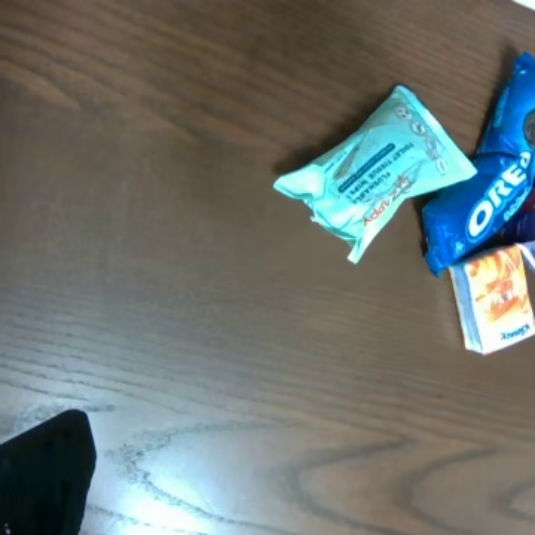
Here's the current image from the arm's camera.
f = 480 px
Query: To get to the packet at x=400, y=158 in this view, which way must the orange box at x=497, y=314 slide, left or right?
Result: left
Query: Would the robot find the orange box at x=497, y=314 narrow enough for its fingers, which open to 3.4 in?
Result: yes
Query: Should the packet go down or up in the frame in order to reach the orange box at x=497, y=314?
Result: down
